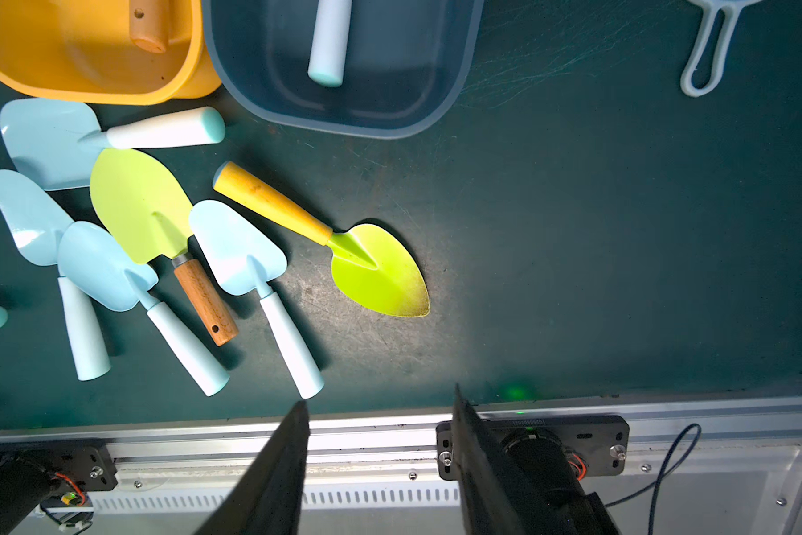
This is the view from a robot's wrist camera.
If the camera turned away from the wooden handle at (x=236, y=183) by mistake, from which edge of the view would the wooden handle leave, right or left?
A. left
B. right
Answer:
A.
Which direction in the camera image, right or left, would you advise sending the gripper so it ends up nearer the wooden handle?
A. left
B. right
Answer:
A.
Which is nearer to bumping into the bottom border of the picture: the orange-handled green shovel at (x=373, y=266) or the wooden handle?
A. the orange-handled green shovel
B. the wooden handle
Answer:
A.
